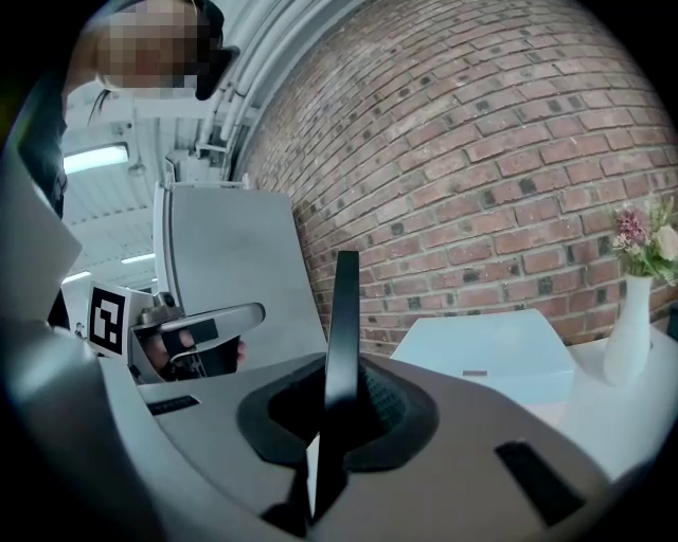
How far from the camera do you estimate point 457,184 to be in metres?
0.338

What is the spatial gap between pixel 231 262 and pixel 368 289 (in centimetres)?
51.6

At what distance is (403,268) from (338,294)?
438mm

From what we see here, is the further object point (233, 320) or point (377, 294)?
point (377, 294)

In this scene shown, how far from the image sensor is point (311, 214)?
757mm

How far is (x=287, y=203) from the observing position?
0.727 m

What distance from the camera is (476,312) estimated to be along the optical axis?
0.355 meters

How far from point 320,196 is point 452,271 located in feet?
1.999

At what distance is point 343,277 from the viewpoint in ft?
0.357

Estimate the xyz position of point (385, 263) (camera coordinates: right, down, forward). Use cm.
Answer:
(15.3, -2.2, 53.3)

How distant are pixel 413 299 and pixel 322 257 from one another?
1.465ft

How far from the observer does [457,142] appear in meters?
0.304

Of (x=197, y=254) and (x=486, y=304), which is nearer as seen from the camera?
(x=486, y=304)

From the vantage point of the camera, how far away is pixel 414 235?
44.7cm

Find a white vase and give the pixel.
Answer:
(628, 328)

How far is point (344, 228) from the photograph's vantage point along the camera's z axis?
0.629 m

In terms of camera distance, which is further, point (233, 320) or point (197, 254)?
point (197, 254)

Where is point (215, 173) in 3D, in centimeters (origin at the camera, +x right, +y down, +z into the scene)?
(-160.5, -124.6, 156.1)
